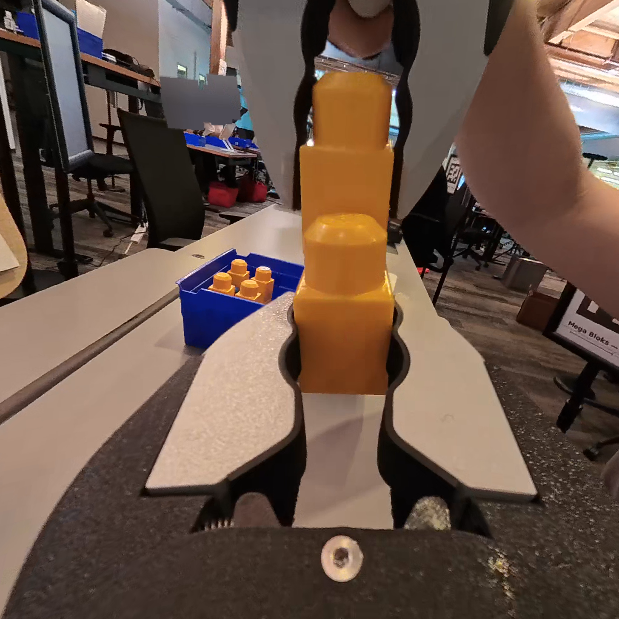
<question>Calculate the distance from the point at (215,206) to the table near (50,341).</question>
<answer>Around 462.8 centimetres, point to point.</answer>
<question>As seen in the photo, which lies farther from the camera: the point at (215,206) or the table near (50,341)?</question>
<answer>Probably the point at (215,206).</answer>
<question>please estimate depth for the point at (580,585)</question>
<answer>Roughly 4.5 centimetres from the viewpoint.</answer>
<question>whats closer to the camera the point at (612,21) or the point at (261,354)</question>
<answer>The point at (261,354), I think.</answer>
